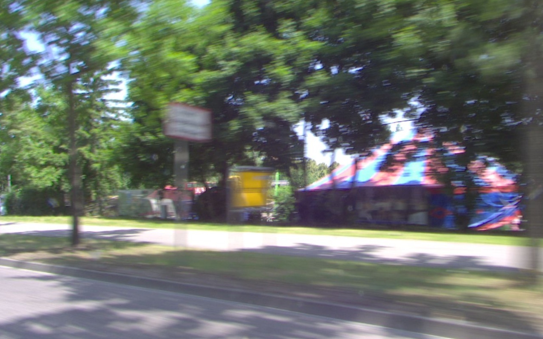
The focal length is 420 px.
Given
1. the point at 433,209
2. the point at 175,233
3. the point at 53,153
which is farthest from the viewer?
the point at 53,153

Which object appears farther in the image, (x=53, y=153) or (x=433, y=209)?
(x=53, y=153)

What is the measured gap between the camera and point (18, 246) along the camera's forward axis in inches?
445

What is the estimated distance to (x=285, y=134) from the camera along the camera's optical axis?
54.1 ft

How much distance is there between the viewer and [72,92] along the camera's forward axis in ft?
35.5

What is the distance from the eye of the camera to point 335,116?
15.9m

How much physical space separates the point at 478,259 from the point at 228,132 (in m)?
12.6

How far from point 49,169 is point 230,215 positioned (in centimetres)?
1253

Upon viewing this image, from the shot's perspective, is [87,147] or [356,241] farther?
[87,147]

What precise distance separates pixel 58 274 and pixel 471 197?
13048 mm

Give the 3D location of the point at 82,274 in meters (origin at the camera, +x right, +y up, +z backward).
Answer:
(-3.43, -1.85, -7.88)

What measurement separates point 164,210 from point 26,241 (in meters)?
14.6

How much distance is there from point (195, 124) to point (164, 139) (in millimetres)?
14011

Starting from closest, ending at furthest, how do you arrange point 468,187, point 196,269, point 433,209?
1. point 196,269
2. point 468,187
3. point 433,209

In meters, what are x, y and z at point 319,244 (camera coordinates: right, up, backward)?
(1.20, -1.77, -10.19)

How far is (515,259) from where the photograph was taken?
763 cm

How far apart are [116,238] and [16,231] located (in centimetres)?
614

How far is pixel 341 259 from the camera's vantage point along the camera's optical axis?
816 cm

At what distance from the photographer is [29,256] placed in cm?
959

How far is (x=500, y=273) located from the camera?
21.1ft

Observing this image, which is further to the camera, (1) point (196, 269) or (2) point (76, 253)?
(2) point (76, 253)

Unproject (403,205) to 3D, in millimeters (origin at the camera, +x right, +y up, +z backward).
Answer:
(6036, -1577, -18670)

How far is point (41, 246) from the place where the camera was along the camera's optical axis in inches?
437
